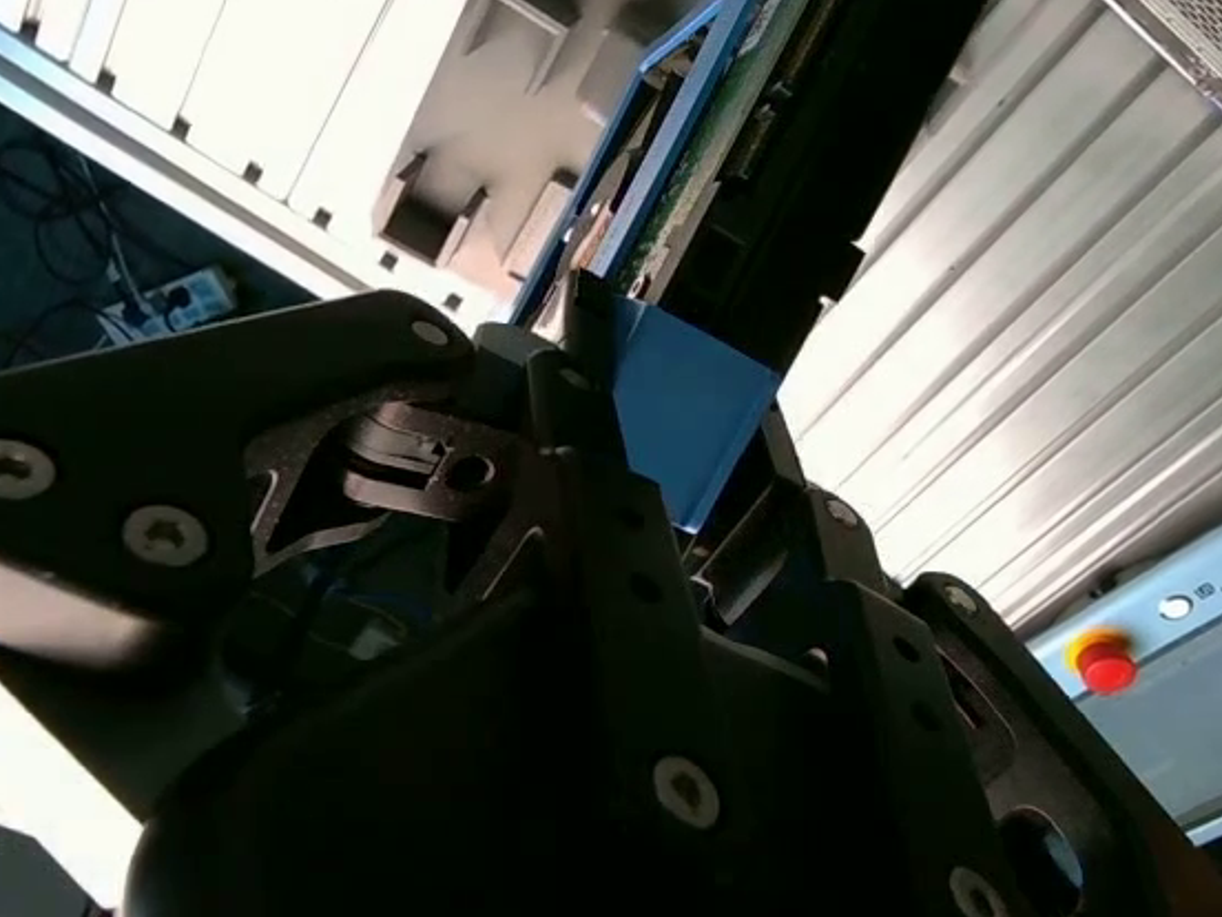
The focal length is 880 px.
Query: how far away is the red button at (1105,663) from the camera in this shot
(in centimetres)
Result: 49.3 centimetres
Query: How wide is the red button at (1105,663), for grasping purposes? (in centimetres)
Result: 2.9 centimetres
